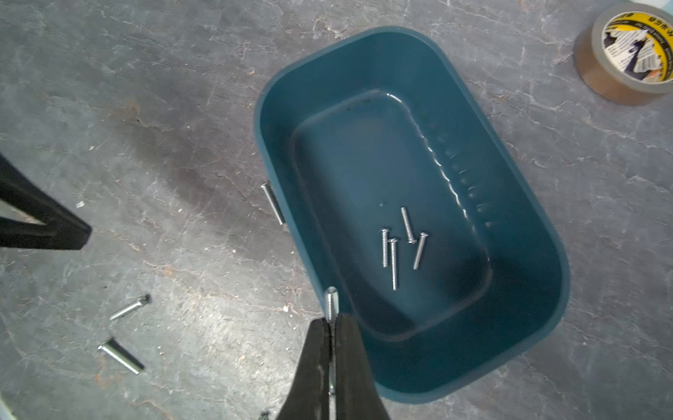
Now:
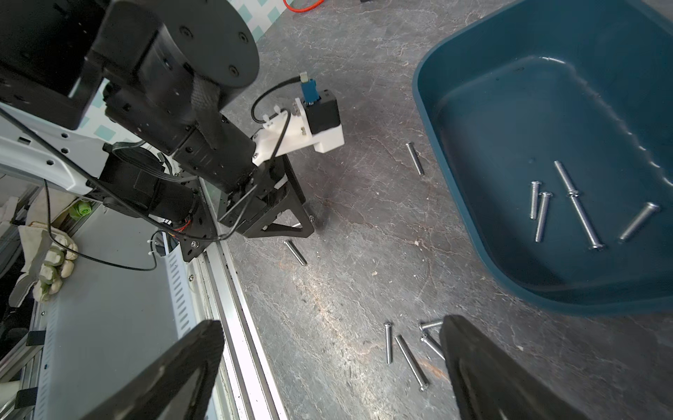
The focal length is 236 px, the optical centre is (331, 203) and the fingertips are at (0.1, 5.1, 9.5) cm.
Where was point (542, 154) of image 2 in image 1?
[389, 197]
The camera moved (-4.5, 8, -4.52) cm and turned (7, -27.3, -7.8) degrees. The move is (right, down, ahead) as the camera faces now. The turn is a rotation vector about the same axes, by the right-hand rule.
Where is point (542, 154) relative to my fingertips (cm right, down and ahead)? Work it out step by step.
Same point in image 1: (389, 197)
Lens distortion: small
Corrected for the turn = (389, 197) rotated by (-7, 27.3, 7.8) degrees = (536, 249)
Shift in y = 249 - 154 = 95 px
Pixels from centre = 249 - 203 = 46 px
Depth = (focal length · move down - pixels from centre · move ahead) / shift = (236 · 8 - 46 · (-4.52)) / 95 = (1888 - (-207.92)) / 95 = 2095.92 / 95 = 22.1 cm
Right of the camera ≈ 19.8 cm
Down from the camera ≈ -4.3 cm
Offset = (right, down, depth) - fingertips = (19.8, -4.3, 22.1) - (0.1, 5.1, 9.5) = (19.7, -9.4, 12.6) cm
Between the fingers? no
